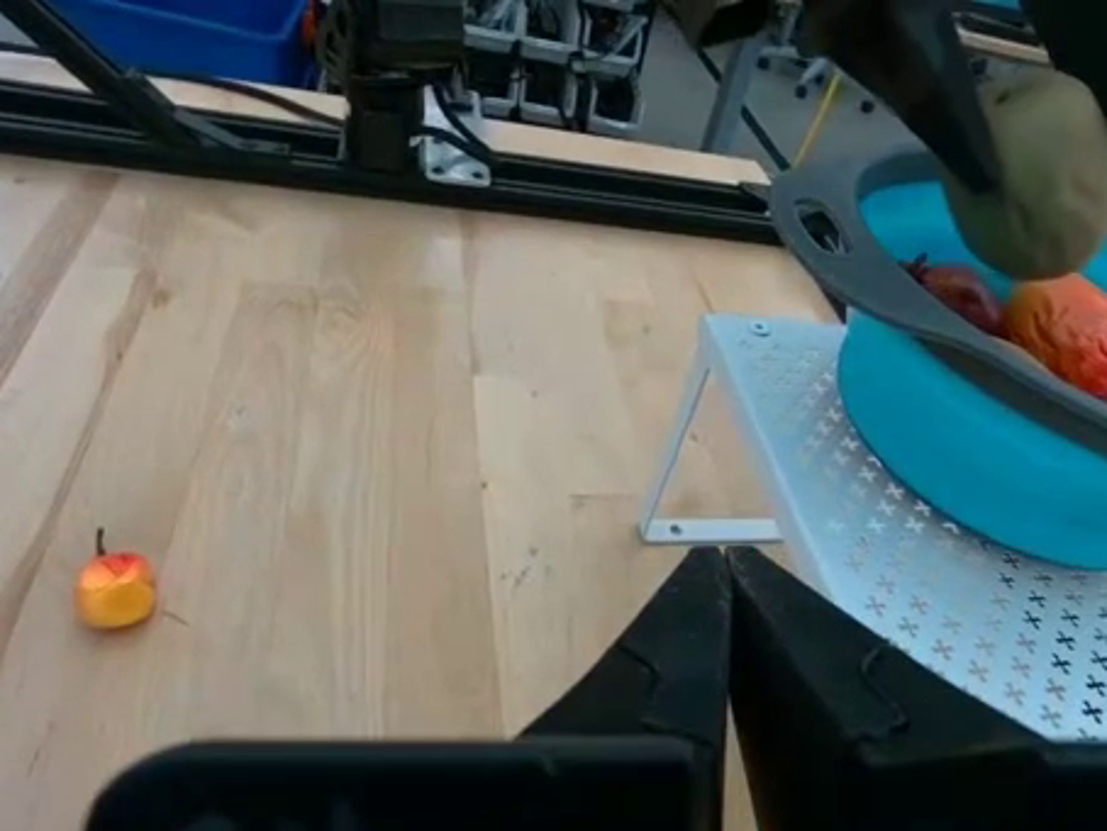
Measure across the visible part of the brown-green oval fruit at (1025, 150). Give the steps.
Real size ~ 6.4 cm
Edge pixels: (1005, 80), (1061, 275)
Size in pixels = sqrt((1061 - 1005)**2 + (275 - 80)**2) = 203 px
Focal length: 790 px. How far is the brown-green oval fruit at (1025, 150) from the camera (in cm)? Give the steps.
Distance from the camera = focal length * real size / size in pixels = 790 * 6.4 / 203 = 24.9 cm
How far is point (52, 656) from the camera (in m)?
0.30
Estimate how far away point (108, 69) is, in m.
0.52
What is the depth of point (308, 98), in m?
0.70
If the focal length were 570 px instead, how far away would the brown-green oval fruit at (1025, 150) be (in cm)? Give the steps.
Distance from the camera = focal length * real size / size in pixels = 570 * 6.4 / 203 = 18.0 cm
